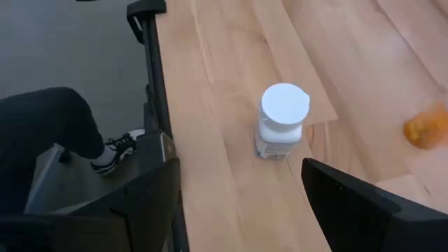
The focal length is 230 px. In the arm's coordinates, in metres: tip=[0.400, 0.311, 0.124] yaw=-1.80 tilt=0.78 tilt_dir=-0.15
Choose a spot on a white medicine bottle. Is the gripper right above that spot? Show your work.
White medicine bottle: at (283, 109)
Where the gripper would land: (244, 199)
Error right in the picture ≈ 0.032 m
Error up in the picture ≈ 0.060 m
Picture right, in the arm's axes = (cos(yaw), sin(yaw)) = (cos(-1.80), sin(-1.80)) = (-0.227, -0.974)
Picture up, in the arm's axes = (-sin(yaw), cos(yaw)) = (0.974, -0.227)
Move = error right * picture right + error up * picture up = 0.032 * (-0.227, -0.974) + 0.060 * (0.974, -0.227) = (0.051, -0.045) m
Goal = tip + move = (0.400, 0.311) + (0.051, -0.045) = (0.451, 0.266) m
Distance to move = sqrt(0.051^2 + (-0.045)^2) = 0.068 m
Lined up (within 0.02 m)? 0.068 >= 0.02, so no
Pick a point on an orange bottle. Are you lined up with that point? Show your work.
Orange bottle: at (425, 129)
Where the gripper would land: (244, 199)
Error right in the picture ≈ 0.188 m
Error up in the picture ≈ 0.066 m
Picture right, in the arm's axes = (cos(yaw), sin(yaw)) = (cos(-1.80), sin(-1.80)) = (-0.227, -0.974)
Picture up, in the arm's axes = (-sin(yaw), cos(yaw)) = (0.974, -0.227)
Move = error right * picture right + error up * picture up = 0.188 * (-0.227, -0.974) + 0.066 * (0.974, -0.227) = (0.022, -0.198) m
Goal = tip + move = (0.400, 0.311) + (0.022, -0.198) = (0.422, 0.113) m
Distance to move = sqrt(0.022^2 + (-0.198)^2) = 0.199 m
Lined up (within 0.02 m)? 0.199 >= 0.02, so no
